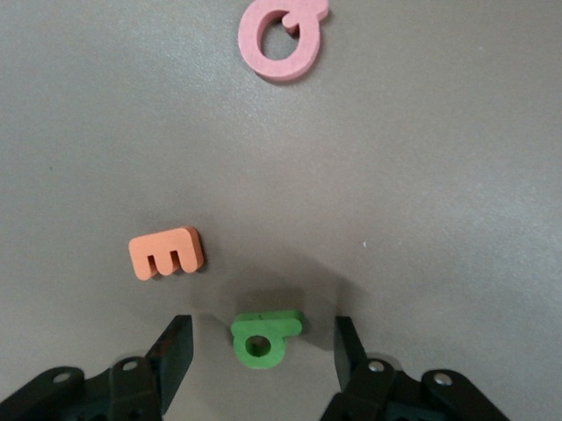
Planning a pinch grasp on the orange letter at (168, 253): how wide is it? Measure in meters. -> I'd say 0.020 m.
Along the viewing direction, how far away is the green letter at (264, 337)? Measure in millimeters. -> 153 mm, roughly.
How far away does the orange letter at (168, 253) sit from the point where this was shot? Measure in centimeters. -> It's about 15.4 cm away.
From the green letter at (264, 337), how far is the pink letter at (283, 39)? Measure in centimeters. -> My estimate is 12.9 cm.
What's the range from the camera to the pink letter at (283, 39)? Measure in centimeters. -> Depth: 14.1 cm.
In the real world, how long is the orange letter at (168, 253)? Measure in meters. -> 0.034 m or so.
